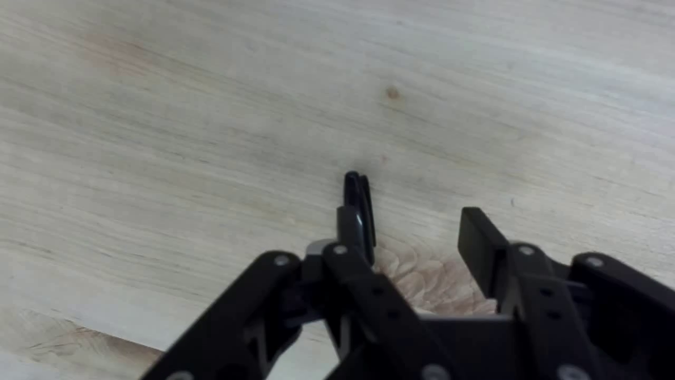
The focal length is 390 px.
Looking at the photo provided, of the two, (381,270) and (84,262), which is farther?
(84,262)

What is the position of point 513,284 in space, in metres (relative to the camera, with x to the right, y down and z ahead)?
(0.047, 0.025, 0.105)

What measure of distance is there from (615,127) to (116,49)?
0.24 m

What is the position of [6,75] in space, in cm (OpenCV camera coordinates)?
(-17.3, -6.0, 20.1)

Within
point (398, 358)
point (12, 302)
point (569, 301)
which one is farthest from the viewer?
point (12, 302)

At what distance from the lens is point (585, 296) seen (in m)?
0.11

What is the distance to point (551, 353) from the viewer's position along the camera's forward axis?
74mm

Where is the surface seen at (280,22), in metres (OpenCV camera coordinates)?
(-0.027, -0.076, 0.176)

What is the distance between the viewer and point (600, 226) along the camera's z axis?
0.19 m

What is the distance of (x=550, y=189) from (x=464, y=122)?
0.05m

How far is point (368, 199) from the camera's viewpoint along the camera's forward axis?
197mm

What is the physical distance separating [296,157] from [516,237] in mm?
118

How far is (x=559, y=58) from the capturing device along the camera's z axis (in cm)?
16.7

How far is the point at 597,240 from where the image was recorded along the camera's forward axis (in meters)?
0.19

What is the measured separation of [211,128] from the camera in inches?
7.74

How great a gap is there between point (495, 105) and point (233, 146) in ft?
0.42

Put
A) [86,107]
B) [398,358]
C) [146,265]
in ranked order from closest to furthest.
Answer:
[398,358]
[86,107]
[146,265]

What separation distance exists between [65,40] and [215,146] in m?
0.09

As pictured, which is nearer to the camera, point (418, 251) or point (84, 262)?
point (418, 251)

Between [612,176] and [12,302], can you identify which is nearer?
[612,176]

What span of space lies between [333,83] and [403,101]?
0.112 feet

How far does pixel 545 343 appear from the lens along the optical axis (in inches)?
3.04

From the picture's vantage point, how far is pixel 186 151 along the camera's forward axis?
0.664 feet
